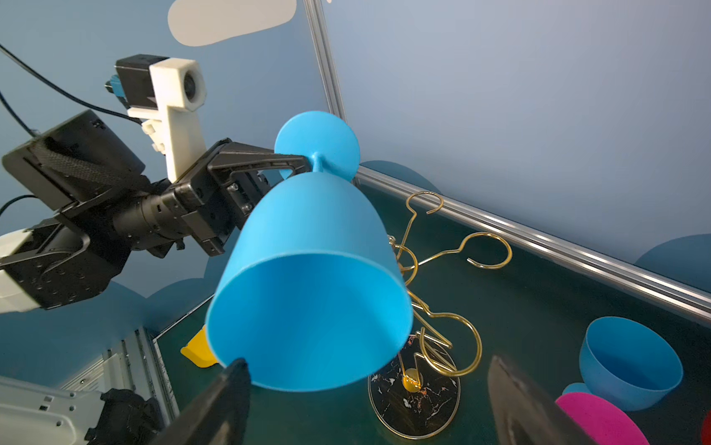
Q1. Is point (665, 355) farther from the camera than point (225, 7), or is it the other way around?
A: point (665, 355)
B: point (225, 7)
A1. B

Q2. Can you tell me which is farther away, point (302, 130) or point (151, 9)?
A: point (151, 9)
B: point (302, 130)
A2. A

Q3. Point (690, 239) and point (45, 376): which is further from the camera?
A: point (45, 376)
B: point (690, 239)
A3. A

Q4. Find the distance between point (192, 39) and the camera.
A: 42.6 in
B: 24.1 in
C: 75.3 in
A4. B

Q5. Give the 3D distance separating point (225, 7) and point (690, 239).
A: 38.6 in
B: 19.8 in
C: 75.3 in
A5. A

